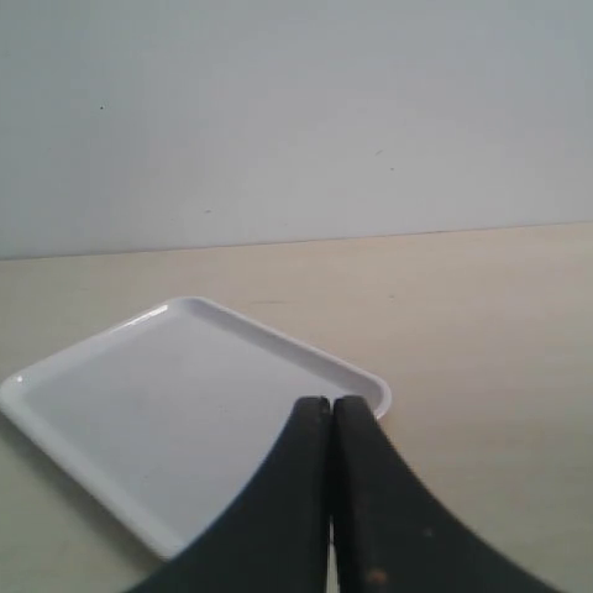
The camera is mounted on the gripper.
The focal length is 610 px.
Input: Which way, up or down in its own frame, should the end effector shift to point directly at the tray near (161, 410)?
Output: Down.
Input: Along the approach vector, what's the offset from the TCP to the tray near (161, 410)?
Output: Approximately 28.7 cm.
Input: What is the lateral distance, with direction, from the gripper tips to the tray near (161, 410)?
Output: 12.0 cm to the left.
